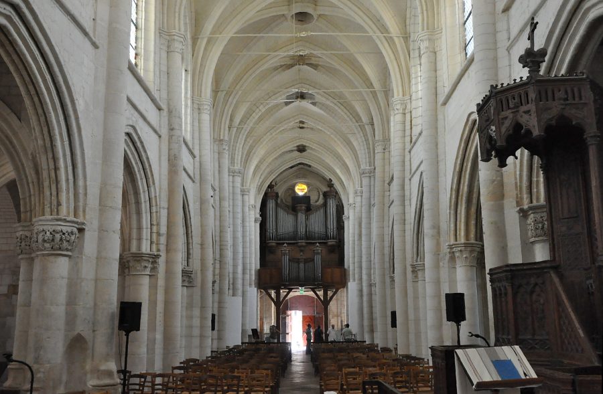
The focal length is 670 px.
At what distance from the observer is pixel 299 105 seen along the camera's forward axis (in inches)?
1475

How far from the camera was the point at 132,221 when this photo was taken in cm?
1684

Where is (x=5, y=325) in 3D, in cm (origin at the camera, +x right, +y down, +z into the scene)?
(-809, 351, 1817)

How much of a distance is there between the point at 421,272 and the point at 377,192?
27.8 feet

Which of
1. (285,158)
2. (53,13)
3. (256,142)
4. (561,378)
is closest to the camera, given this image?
(561,378)

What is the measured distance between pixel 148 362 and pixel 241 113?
60.5 feet

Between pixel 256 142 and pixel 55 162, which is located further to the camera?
pixel 256 142

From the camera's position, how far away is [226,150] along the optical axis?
100ft

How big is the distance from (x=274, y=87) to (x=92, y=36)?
845 inches

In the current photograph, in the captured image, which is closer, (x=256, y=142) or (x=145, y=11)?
(x=145, y=11)

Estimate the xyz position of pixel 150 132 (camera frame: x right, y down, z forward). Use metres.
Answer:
(-3.90, -1.66, 17.20)

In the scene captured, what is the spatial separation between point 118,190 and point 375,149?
65.3 feet

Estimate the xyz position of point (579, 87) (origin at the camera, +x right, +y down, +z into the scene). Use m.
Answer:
(3.14, -1.23, 7.52)

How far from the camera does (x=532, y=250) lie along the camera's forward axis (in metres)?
11.3

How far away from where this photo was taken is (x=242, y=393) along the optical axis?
39.2 feet

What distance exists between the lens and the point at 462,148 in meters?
15.8

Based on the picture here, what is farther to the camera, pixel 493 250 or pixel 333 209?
pixel 333 209

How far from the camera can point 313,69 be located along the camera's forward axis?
32.2 m

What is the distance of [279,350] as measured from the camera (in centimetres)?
2605

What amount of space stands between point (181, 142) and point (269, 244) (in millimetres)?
30233

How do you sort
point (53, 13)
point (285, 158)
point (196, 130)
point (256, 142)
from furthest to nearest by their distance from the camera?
point (285, 158), point (256, 142), point (196, 130), point (53, 13)

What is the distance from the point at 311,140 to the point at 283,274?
9.44 m

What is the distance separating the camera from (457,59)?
17.2 m
